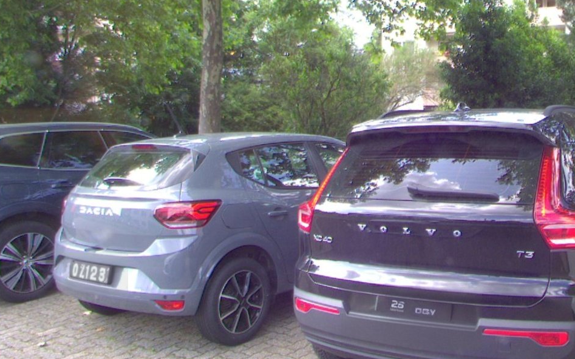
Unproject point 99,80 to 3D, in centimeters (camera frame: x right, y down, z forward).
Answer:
(-859, -454, 2998)

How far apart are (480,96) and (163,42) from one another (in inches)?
547

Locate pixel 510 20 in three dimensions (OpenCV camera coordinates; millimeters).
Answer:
(5639, -3872, 14238)

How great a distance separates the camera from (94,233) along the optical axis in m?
4.66

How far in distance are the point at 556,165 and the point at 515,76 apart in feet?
42.0

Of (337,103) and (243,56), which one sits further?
(243,56)

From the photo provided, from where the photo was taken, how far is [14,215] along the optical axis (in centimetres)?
629

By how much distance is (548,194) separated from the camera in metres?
2.62

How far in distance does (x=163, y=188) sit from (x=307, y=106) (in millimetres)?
17091

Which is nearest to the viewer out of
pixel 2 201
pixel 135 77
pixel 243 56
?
pixel 2 201

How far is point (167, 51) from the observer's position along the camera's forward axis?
79.4 ft

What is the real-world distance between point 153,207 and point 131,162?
1239 mm

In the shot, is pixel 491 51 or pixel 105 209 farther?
pixel 491 51

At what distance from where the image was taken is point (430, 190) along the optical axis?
2.72m

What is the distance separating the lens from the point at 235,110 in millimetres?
35283

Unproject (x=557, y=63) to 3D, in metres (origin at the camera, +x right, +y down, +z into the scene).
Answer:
(6.67, -2.76, 13.80)

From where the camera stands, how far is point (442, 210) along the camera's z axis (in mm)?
2749

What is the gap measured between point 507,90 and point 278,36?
24.0m

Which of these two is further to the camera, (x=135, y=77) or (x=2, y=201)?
(x=135, y=77)

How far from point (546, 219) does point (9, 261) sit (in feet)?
17.2

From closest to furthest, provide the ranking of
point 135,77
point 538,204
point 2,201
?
1. point 538,204
2. point 2,201
3. point 135,77

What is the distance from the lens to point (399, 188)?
2.86m

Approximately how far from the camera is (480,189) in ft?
9.29
